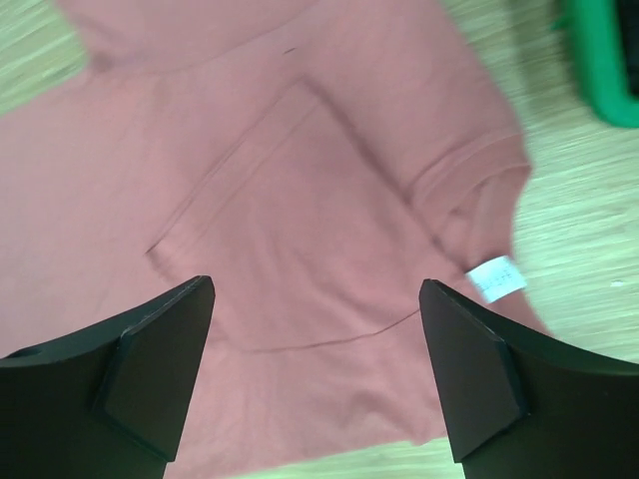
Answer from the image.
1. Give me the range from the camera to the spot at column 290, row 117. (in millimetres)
around 276 mm
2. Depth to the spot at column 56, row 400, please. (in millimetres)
around 63 mm
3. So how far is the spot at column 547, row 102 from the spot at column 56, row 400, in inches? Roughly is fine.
around 11 in
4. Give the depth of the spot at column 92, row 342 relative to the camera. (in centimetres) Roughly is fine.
around 8 cm
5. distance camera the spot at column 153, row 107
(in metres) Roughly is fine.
around 0.30 m
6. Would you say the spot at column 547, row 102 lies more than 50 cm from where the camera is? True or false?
false
